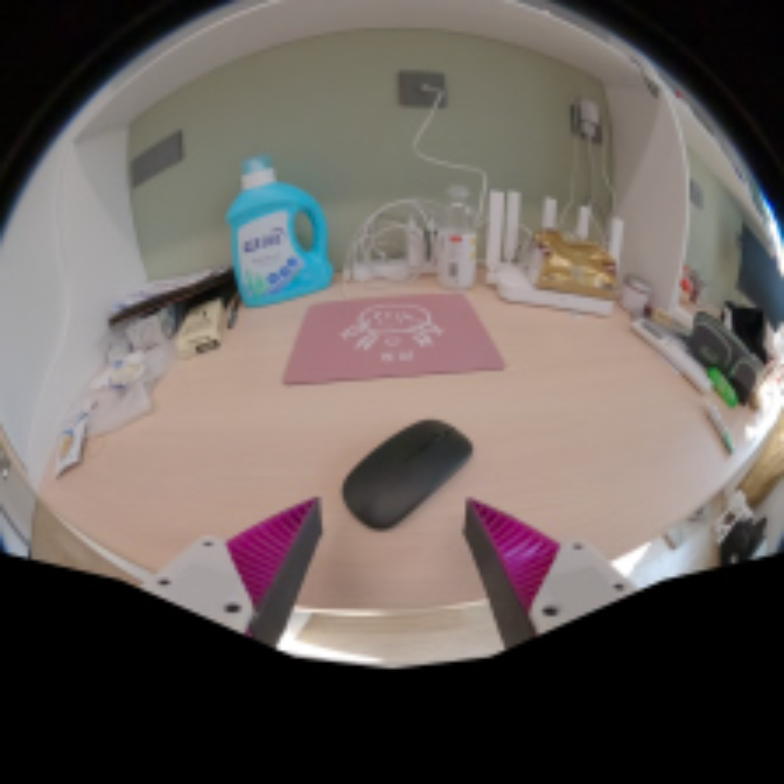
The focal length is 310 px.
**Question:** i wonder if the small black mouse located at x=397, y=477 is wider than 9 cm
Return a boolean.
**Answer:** false

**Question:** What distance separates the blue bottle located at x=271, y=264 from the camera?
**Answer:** approximately 46.3 cm

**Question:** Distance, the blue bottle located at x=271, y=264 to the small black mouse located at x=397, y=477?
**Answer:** approximately 42.9 cm

